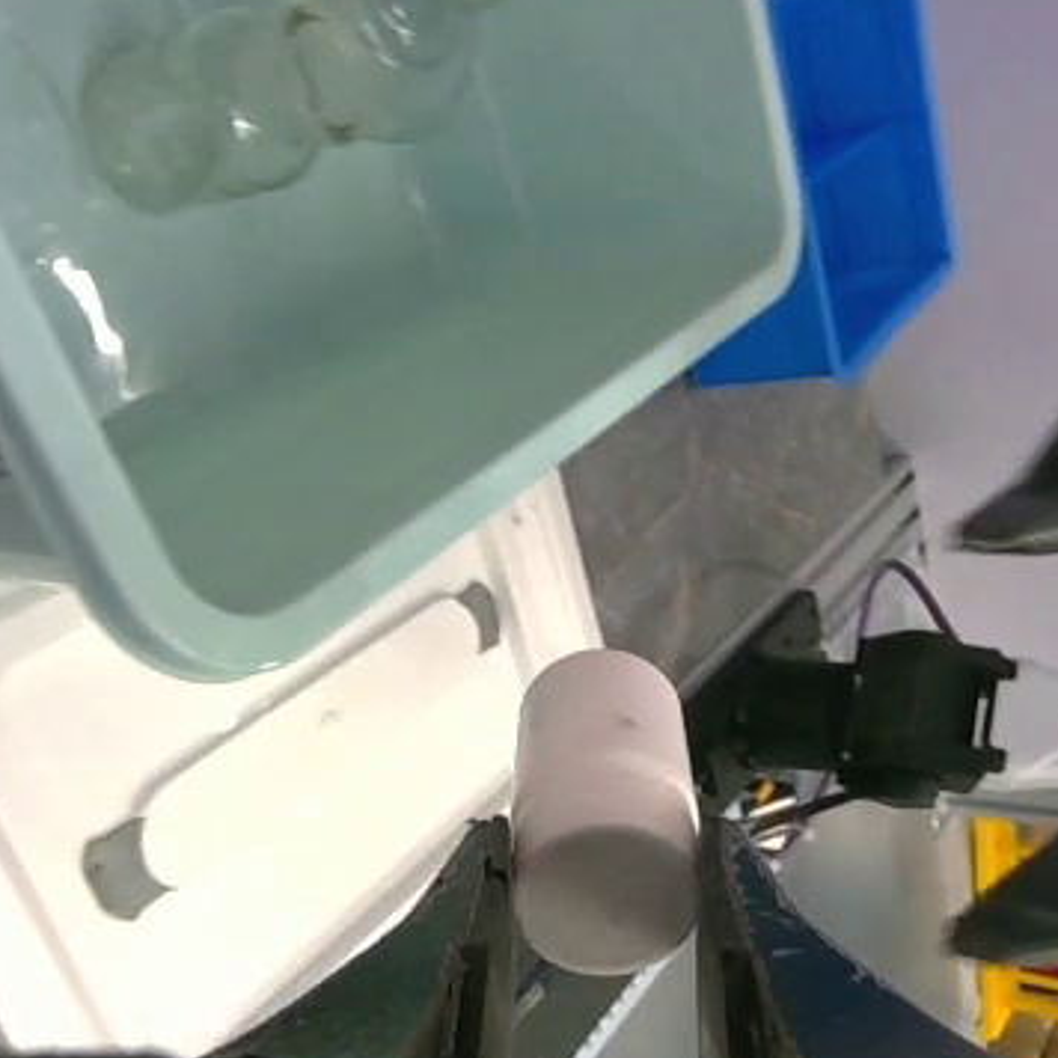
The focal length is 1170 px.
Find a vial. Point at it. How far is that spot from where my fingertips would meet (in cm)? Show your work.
Where the fingertips would meet: pixel (608, 832), depth ≈ 14.9 cm
Vial: pixel (607, 809), depth ≈ 13.9 cm
Ahead = object depth - fingertip depth = 13.9 - 14.9 = -1.0 cm
Right of the fingertips ≈ 0.0 cm
Down from the fingertips ≈ -0.4 cm
Distance = √(ahead² + right² + down²) = √((-1.0)² + 0.0² + (-0.4)²) = 1.1 cm
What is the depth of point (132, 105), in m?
0.339
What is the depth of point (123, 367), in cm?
34.7
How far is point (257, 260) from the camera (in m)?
0.383
